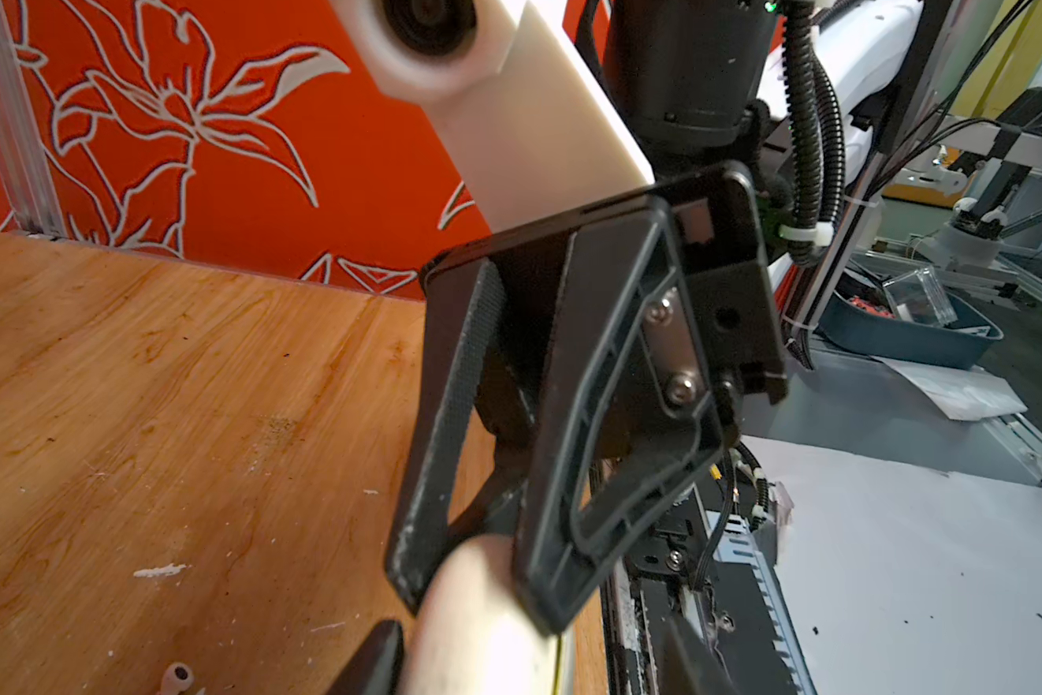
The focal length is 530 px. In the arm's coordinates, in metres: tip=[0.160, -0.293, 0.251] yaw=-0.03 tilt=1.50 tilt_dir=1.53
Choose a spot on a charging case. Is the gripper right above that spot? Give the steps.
Charging case: pixel (470, 689)
Spot straight below the gripper: (526, 645)
Gap right in the image ≈ -0.010 m
Gap up in the image ≈ -0.013 m
Image right, in the arm's axes = (cos(yaw), sin(yaw)) = (cos(-0.03), sin(-0.03)) = (1.000, -0.030)
Image up, in the arm's axes = (-sin(yaw), cos(yaw)) = (0.030, 1.000)
Move = gap right · image right + gap up · image up = -0.010 · (1.000, -0.030) + (-0.013) · (0.030, 1.000) = (-0.010, -0.013) m
Target = tip + move = (0.160, -0.293) + (-0.010, -0.013) = (0.150, -0.306) m
Length of the move = √((-0.010)² + (-0.013)²) = 0.016 m
Lined up (within 0.02 m)? 0.016 < 0.02, so yes
